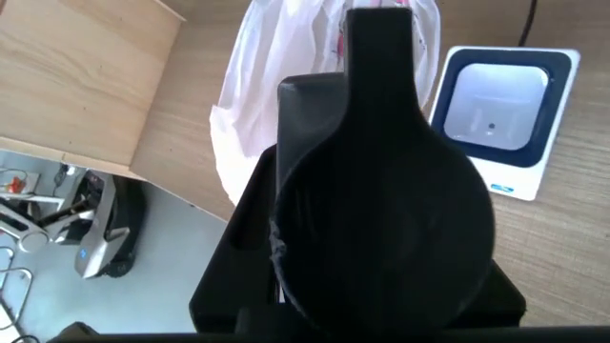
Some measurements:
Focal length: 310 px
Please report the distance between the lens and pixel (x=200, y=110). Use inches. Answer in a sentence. Pixel (x=200, y=110) lies at roughly 21.9 inches from the camera.
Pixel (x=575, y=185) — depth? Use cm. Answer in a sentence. In camera coordinates, pixel (x=575, y=185) has a depth of 26.4 centimeters.
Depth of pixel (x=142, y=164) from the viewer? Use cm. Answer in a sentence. The z-distance from the camera to pixel (x=142, y=164) is 61.8 centimeters.
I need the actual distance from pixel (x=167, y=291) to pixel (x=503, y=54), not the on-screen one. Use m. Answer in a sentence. The distance from pixel (x=167, y=291) to pixel (x=503, y=54) is 1.714 meters.
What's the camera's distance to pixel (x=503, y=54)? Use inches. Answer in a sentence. The estimated depth of pixel (x=503, y=54) from the camera is 10.0 inches.
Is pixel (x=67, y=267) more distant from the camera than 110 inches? no
